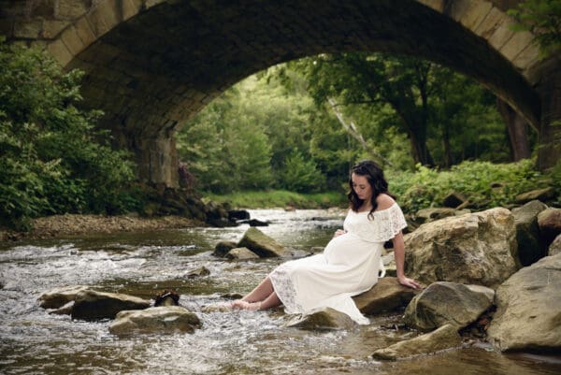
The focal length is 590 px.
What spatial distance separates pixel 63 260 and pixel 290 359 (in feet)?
19.1

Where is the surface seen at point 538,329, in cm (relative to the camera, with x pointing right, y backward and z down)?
(154, -351, 85)

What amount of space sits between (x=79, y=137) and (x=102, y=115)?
2440 millimetres

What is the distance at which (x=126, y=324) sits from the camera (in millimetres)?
4207

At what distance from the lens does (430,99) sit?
2225 cm

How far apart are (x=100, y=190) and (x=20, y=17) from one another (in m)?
4.61

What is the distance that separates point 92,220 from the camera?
14.1 metres

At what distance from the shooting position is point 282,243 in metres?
12.0

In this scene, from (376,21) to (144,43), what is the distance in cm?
551

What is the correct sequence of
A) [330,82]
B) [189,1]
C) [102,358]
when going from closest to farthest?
[102,358], [189,1], [330,82]

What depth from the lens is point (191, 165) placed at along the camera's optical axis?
33312mm

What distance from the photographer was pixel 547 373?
3.13 meters

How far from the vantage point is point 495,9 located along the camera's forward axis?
1015cm

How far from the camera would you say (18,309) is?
5047 mm

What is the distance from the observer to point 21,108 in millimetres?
11805

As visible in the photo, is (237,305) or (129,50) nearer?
(237,305)

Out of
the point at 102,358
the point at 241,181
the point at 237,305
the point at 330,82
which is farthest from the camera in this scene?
the point at 241,181

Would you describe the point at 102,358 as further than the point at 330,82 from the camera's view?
No

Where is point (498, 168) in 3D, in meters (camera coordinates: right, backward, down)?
(4.82, -12.99, -0.41)

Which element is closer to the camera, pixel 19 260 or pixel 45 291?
pixel 45 291

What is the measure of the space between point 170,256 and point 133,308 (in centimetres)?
444

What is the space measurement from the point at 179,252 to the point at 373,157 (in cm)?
2199

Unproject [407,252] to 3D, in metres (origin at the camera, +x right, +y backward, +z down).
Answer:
(1.20, -5.58, 0.62)
